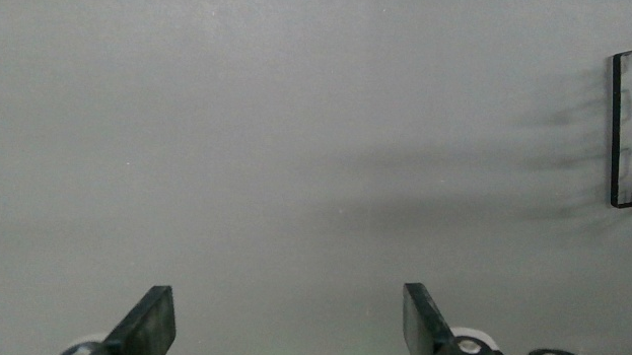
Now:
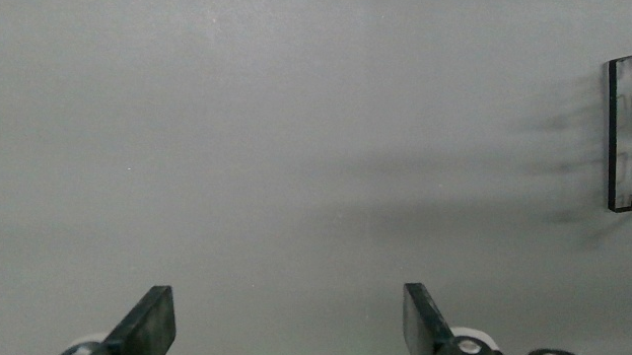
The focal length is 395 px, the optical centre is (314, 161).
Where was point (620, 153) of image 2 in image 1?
[623, 148]
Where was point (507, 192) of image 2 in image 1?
[509, 187]
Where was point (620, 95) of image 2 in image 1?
[624, 90]
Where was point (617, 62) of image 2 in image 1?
[621, 56]
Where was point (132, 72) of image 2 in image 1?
[130, 66]
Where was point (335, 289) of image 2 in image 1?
[335, 285]
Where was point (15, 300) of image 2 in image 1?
[13, 297]
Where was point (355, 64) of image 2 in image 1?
[356, 58]
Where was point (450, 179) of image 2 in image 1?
[452, 174]
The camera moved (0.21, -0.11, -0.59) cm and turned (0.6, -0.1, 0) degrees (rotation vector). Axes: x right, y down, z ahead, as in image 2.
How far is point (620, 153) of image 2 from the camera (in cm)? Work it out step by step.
Same point in image 1: (623, 148)
Lens distortion: small
Corrected for the turn = (623, 148) rotated by (-0.6, 0.1, 0) degrees = (624, 152)
Parallax in x = 624 - 620 = 4 px, too small to triangulate
Depth ≈ 56.7 cm
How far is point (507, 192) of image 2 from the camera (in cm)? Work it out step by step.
Same point in image 1: (509, 187)
Lens distortion: small
Corrected for the turn = (509, 187) rotated by (-0.6, 0.1, 0) degrees = (510, 191)
Parallax in x = 510 - 507 = 3 px, too small to triangulate
Depth ≈ 58.6 cm
